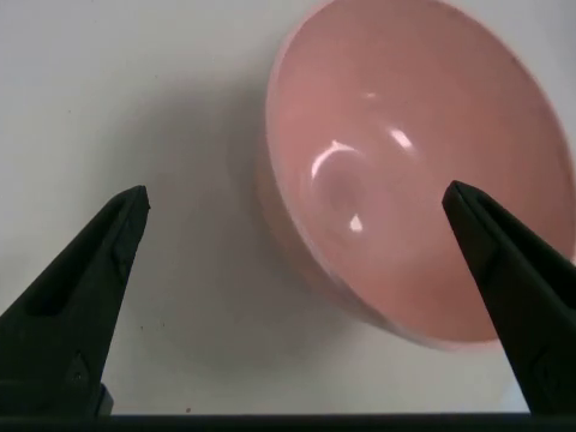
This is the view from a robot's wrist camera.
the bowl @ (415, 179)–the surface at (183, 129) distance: 134 mm
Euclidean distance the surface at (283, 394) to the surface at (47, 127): 173 mm
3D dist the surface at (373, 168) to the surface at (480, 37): 82 mm
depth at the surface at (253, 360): 188 mm
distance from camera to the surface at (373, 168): 231 mm
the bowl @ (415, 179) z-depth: 229 mm
